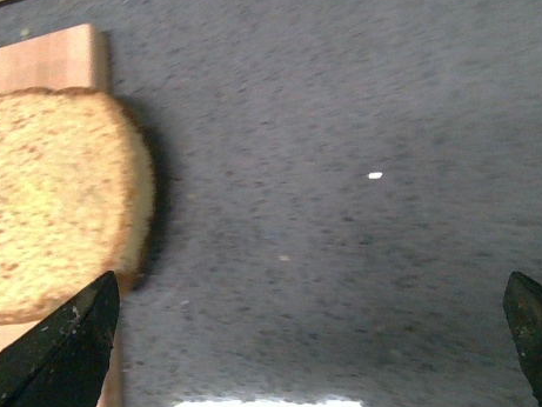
Which of point (91, 286) or point (236, 122) is the shorter distance from the camera? Answer in a sentence.
Point (91, 286) is closer to the camera.
Which of point (381, 128) or point (151, 85) is the shorter distance from the camera? Answer in a sentence.
Point (381, 128) is closer to the camera.
Roughly how far is point (91, 286) from point (236, 122) in the actual scene? Round it. Answer in a sentence.
That's roughly 0.15 meters.
How far away from the viewer does point (246, 174) sit? Round it. Tell me briefly.
0.22 meters from the camera.
Using depth, how far is point (139, 274) from point (151, 85)? Round it. Tell me briefly.
Somewhere around 0.10 meters.
